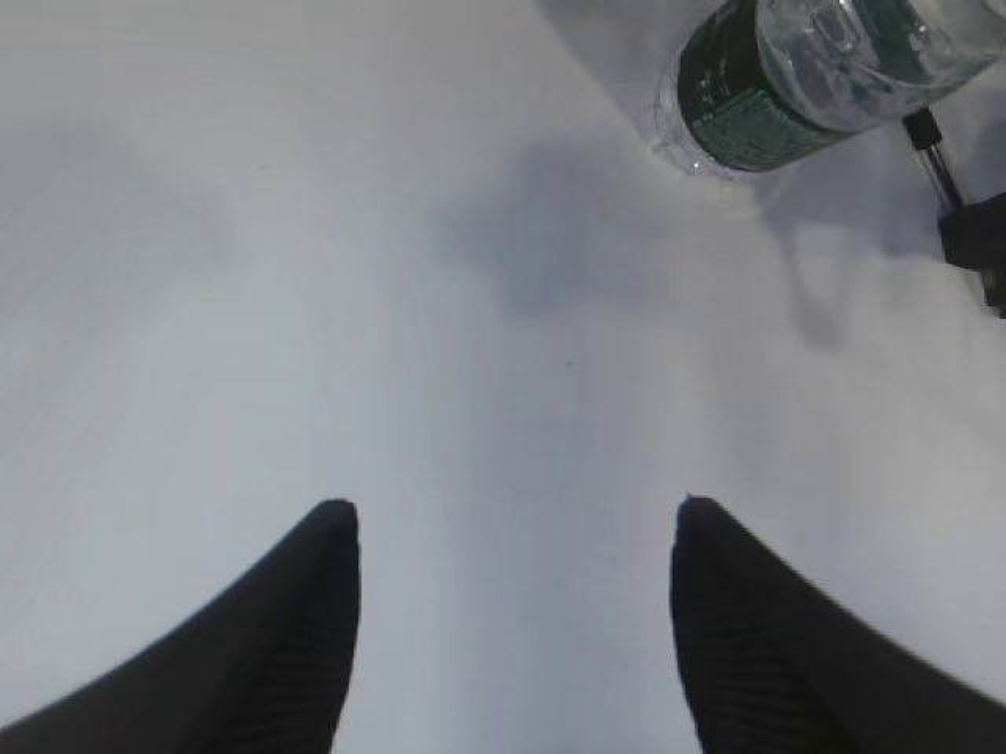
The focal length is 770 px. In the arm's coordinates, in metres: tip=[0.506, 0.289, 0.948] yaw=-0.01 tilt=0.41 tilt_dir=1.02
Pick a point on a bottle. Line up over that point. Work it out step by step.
Bottle: at (800, 79)
Where the gripper would land: (409, 436)
Error right in the image ≈ 0.105 m
Error up in the image ≈ 0.114 m
Image right, in the arm's axes = (cos(yaw), sin(yaw)) = (cos(-0.01), sin(-0.01)) = (1.000, -0.010)
Image up, in the arm's axes = (-sin(yaw), cos(yaw)) = (0.010, 1.000)
Move = error right · image right + error up · image up = 0.105 · (1.000, -0.010) + 0.114 · (0.010, 1.000) = (0.106, 0.113) m
Target = tip + move = (0.506, 0.289) + (0.106, 0.113) = (0.612, 0.402) m
Length of the move = √(0.106² + 0.113²) = 0.155 m
Lined up already (within 0.02 m)? 0.155 ≥ 0.02, so no
